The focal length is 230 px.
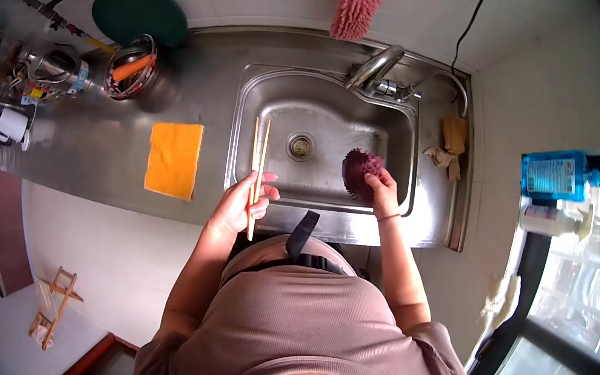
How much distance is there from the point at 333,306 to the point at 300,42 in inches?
28.78

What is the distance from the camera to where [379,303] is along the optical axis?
11.57 inches

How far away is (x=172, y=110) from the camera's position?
2.068 feet

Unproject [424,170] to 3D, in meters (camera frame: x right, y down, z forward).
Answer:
(0.388, -0.053, 0.650)

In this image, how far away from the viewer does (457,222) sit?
25.04 inches

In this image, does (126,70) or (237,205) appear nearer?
(237,205)

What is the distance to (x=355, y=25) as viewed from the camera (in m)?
0.409

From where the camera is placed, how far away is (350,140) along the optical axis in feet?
2.756

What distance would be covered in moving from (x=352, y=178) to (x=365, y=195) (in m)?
0.059

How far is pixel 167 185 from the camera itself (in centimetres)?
61.0

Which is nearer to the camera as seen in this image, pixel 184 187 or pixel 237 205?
pixel 237 205

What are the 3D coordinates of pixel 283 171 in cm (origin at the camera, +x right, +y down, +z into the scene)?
(-6.0, -5.8, 83.6)

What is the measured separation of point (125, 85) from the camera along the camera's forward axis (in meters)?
0.577

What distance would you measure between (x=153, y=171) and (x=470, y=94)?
3.532 feet

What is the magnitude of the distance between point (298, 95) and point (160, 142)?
0.459 metres

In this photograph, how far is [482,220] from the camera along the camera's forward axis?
0.544m

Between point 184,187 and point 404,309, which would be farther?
point 184,187

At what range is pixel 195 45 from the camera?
0.610 metres

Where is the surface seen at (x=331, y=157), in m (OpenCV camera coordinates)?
(0.116, -0.109, 0.839)

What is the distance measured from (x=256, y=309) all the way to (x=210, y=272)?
0.600 feet

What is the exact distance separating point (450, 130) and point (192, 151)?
80.3 cm
